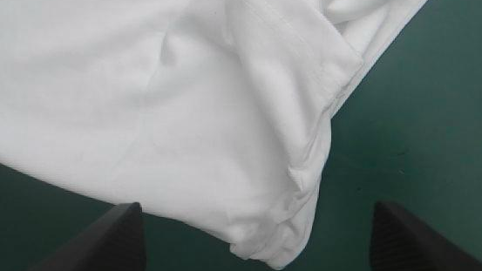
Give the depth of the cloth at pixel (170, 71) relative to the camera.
27.6 centimetres
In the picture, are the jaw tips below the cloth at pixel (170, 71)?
yes
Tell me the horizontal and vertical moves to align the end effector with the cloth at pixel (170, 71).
5.3 centimetres left; 0.5 centimetres up
